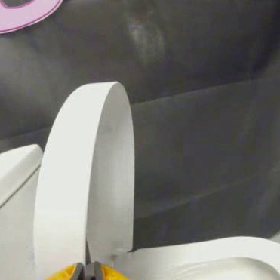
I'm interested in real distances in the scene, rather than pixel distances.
**Work out how far point <152, 53> is from point <114, 0>.**
roughly 19.8 cm

**How much distance lies between point <0, 68> and point <163, 176>, point to point?**
roughly 56.4 cm

**Determine whether point <275, 44> is positioned at a distance of less than 100 cm from the camera. (Y/N)**
Y

**Camera-wise, point <163, 176> or point <75, 217>, which is closer?**
point <75, 217>

**Determine whether point <135, 40> is located at a distance greater than 40 cm from the camera. (Y/N)**
Y

**Of point <0, 68> and point <152, 53>, which sits deeper in the scene?**
point <152, 53>

**How far is point <114, 0> from where the picture was taken?**
roughly 56.1 cm

